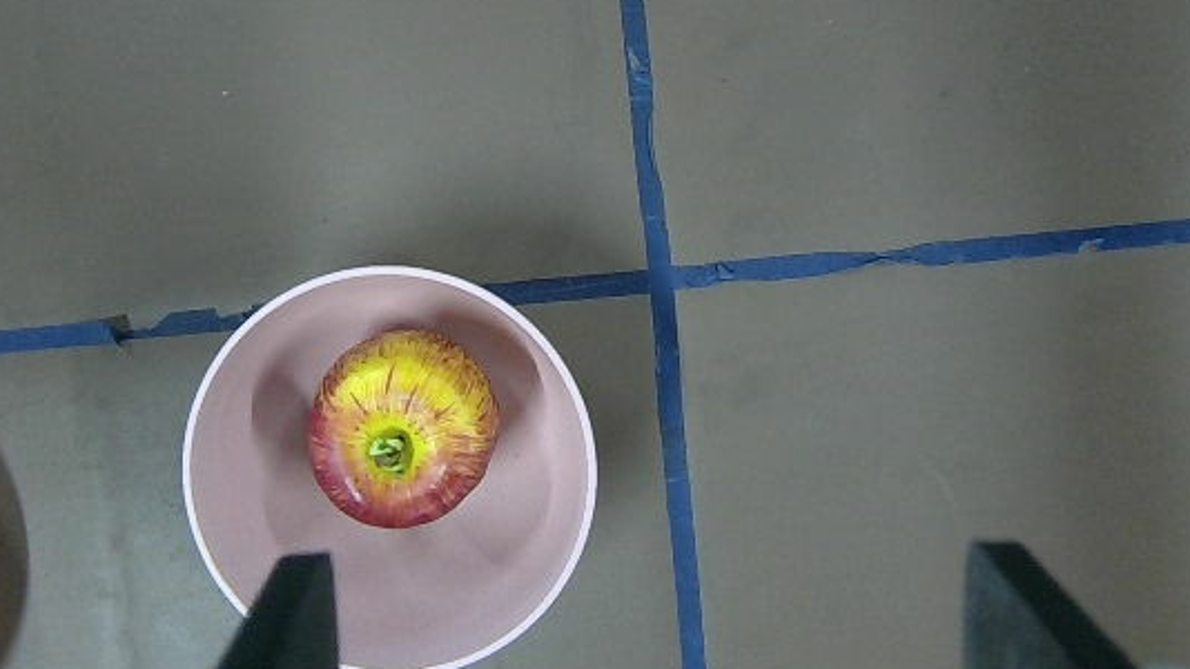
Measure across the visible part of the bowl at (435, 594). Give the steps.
Real size ≈ 14.8 cm
Opposite edges: (211, 364), (571, 570)
Size in pixels = √((571 - 211)² + (570 - 364)²) = 415 px
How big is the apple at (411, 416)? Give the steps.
Real size ≈ 7.2 cm
Opposite edges: (329, 499), (471, 357)
Size in pixels = √((471 - 329)² + (499 - 357)²) = 201 px
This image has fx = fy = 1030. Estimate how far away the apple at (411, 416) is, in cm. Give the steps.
Depth = focal length · real size / size in pixels = 1030 · 7.2 / 201 = 36.9 cm
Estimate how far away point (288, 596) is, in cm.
13.2
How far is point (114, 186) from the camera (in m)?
0.441
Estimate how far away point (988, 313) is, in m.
0.428
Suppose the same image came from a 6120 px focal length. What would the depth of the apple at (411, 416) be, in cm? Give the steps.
Depth = focal length · real size / size in pixels = 6120 · 7.2 / 201 = 219.2 cm
